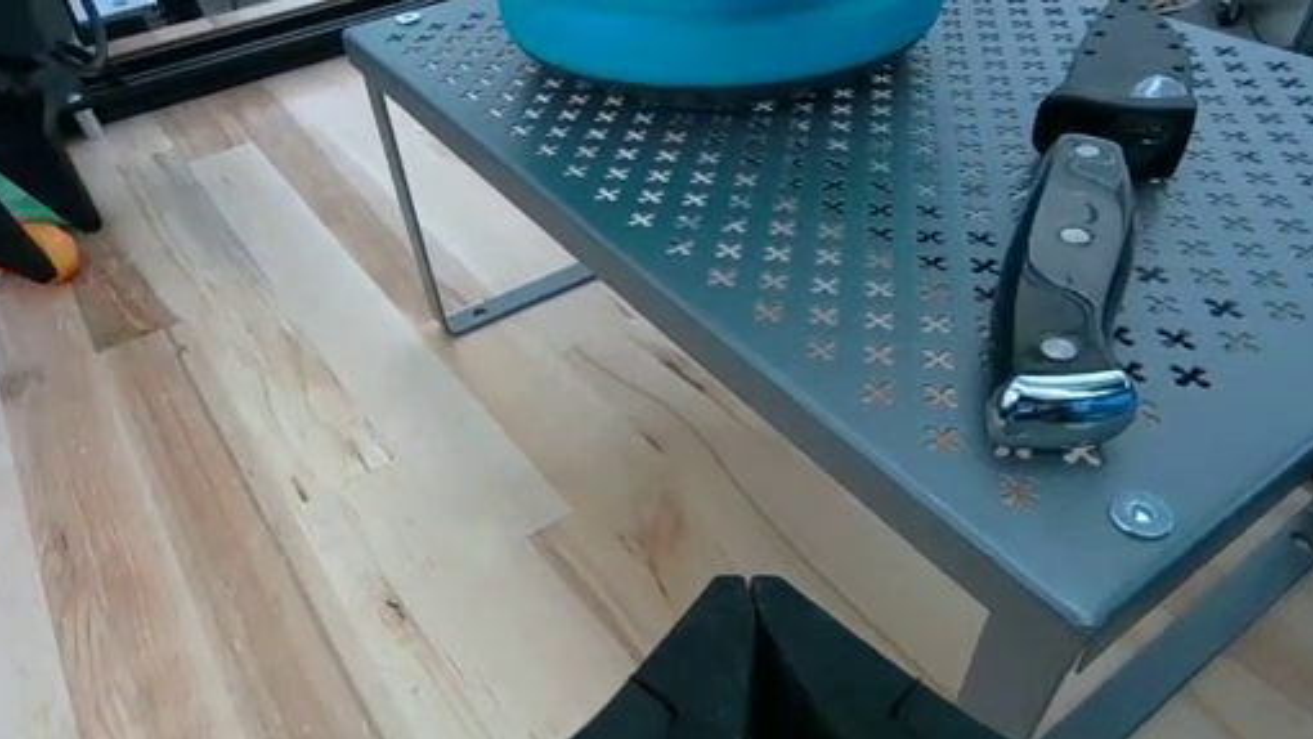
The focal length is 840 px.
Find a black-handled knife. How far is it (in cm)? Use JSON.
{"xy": [1061, 395], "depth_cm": 13.4}
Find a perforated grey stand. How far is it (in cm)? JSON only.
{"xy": [791, 222], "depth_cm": 19.8}
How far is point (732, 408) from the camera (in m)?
0.354
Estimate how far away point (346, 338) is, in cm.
40.3
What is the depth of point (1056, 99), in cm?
20.3
